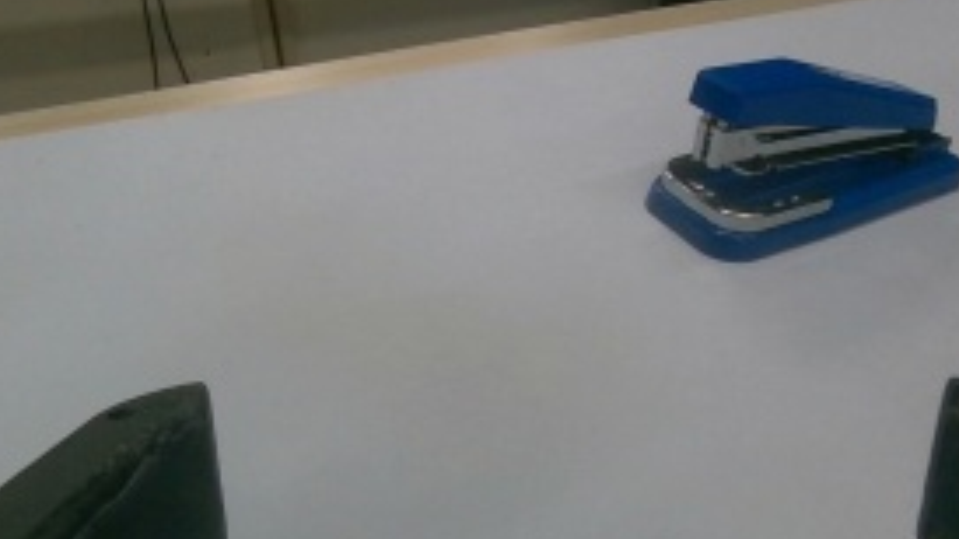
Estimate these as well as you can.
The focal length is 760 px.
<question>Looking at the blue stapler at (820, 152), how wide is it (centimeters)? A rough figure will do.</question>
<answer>I'd say 7 centimeters.</answer>
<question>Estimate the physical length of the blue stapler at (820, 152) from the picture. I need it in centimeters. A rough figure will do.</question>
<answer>Roughly 11 centimeters at its longest.</answer>
